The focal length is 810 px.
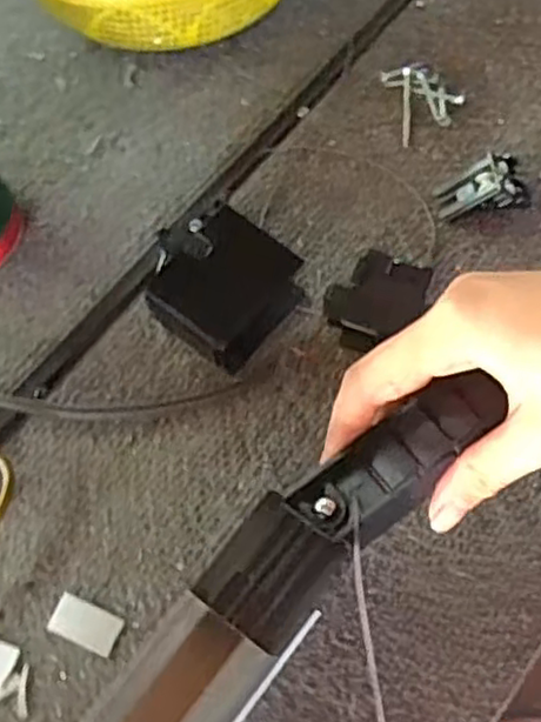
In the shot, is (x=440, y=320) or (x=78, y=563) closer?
(x=440, y=320)

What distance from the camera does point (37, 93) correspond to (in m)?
0.476

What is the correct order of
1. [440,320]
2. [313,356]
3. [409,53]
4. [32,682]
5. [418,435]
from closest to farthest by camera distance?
[440,320]
[418,435]
[32,682]
[313,356]
[409,53]

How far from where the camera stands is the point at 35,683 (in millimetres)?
350

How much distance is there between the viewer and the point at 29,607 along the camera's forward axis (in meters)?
0.361

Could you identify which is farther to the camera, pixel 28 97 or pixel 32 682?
pixel 28 97

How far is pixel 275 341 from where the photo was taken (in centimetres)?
40.2

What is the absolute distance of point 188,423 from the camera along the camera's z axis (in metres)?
0.390

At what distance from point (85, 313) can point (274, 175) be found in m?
0.124

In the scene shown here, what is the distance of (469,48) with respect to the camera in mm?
462

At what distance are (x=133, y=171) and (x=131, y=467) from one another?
0.539 feet

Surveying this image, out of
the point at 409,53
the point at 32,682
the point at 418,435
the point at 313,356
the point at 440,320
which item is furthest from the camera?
the point at 409,53

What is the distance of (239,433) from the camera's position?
38.8 centimetres

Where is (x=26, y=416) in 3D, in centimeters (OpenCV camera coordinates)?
(-11.5, 2.7, 39.4)

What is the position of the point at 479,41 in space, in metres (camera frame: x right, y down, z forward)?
(0.120, -0.181, 0.462)

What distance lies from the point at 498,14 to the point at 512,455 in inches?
12.14

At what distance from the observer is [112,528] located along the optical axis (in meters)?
0.373

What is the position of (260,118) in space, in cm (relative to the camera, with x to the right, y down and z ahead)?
(-0.4, -13.2, 45.3)

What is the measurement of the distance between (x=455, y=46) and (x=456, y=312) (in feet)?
0.839

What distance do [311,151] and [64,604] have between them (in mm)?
263

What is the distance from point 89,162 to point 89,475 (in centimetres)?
17.5

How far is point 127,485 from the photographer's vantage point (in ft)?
1.249
